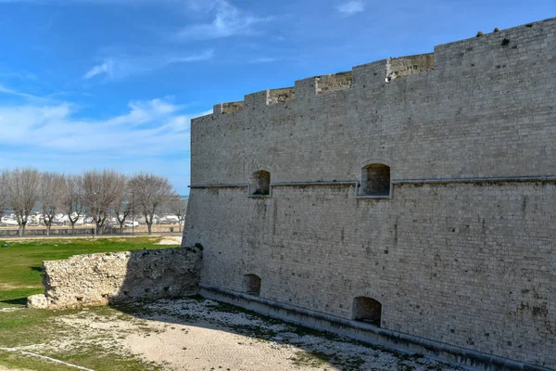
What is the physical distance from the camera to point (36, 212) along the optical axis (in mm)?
66062

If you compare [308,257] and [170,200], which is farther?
[170,200]

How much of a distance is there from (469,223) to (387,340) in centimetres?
340

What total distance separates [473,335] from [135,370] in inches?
272

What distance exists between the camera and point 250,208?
16.1 m

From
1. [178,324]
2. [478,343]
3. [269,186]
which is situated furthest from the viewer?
[269,186]

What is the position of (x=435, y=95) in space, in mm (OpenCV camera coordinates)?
(3547, -2041, 10648)

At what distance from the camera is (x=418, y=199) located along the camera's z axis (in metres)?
10.8

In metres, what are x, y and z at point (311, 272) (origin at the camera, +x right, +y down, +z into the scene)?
(0.96, 2.45, 13.34)

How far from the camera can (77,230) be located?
52469mm

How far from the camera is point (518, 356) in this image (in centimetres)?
878

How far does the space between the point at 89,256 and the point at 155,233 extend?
40773mm

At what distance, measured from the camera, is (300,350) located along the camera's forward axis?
10992mm

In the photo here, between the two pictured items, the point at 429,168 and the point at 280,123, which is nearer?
the point at 429,168

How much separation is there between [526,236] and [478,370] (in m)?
2.79

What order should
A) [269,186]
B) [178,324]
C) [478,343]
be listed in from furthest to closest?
[269,186] > [178,324] > [478,343]

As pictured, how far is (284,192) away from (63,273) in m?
7.34

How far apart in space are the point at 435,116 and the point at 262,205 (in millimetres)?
6759

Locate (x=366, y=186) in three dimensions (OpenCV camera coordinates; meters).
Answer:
(2.31, 0.04, 12.32)

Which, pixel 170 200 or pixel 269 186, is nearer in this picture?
pixel 269 186

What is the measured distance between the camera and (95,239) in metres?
38.8

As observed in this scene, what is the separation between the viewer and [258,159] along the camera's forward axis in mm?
15875

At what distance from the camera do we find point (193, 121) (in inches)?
766
